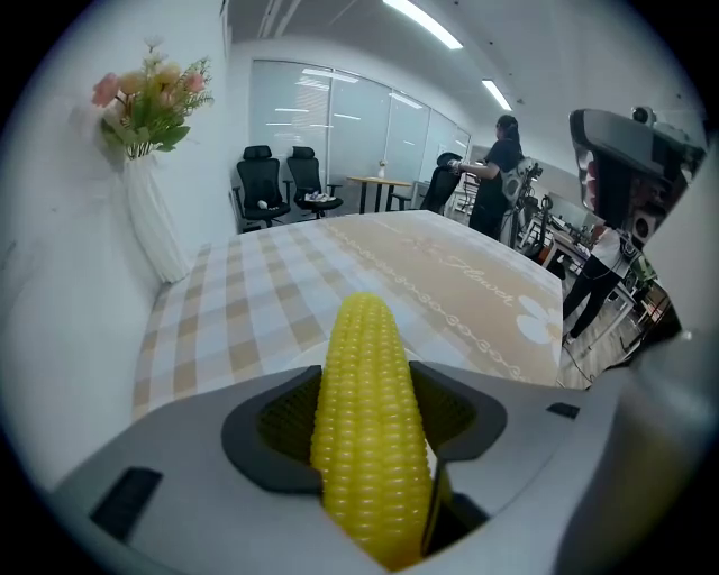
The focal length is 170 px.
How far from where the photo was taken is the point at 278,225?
7.020ft

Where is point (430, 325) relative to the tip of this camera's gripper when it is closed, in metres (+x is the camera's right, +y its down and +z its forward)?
(0.081, -0.004, 0.090)

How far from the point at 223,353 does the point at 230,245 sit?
28.2 centimetres

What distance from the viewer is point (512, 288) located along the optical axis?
0.279m

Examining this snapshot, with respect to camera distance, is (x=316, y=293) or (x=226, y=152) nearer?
(x=316, y=293)

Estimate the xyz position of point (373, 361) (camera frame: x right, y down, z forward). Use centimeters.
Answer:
(0.8, 4.5, 9.5)

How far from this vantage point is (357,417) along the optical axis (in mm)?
72

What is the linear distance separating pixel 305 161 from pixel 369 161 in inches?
47.26

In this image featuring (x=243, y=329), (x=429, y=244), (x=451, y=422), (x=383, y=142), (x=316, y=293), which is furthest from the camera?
(x=383, y=142)

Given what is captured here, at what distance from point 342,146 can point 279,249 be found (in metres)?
2.833

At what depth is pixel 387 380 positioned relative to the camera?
0.087 m

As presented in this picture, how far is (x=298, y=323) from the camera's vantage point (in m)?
0.187

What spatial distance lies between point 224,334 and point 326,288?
14.4 cm

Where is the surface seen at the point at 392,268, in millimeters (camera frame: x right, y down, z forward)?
(57, -30, 292)

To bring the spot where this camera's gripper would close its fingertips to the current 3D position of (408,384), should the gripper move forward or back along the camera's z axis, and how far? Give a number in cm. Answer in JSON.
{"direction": "back", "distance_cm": 2.2}

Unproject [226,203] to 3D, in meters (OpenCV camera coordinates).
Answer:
(-1.157, -0.713, 1.161)

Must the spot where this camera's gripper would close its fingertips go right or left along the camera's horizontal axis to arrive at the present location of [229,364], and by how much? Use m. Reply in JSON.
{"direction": "left", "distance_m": 0.138}

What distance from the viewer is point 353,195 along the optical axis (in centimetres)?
280.3

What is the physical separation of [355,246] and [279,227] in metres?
0.226

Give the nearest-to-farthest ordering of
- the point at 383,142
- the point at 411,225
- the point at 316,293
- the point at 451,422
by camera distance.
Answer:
the point at 451,422 → the point at 316,293 → the point at 411,225 → the point at 383,142

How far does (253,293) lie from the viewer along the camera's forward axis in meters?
0.217

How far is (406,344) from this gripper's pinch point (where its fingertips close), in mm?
80

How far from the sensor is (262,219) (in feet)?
5.379

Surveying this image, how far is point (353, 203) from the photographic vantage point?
9.468ft

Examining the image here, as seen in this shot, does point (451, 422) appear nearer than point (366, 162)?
Yes

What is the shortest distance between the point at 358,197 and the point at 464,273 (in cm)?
303.0
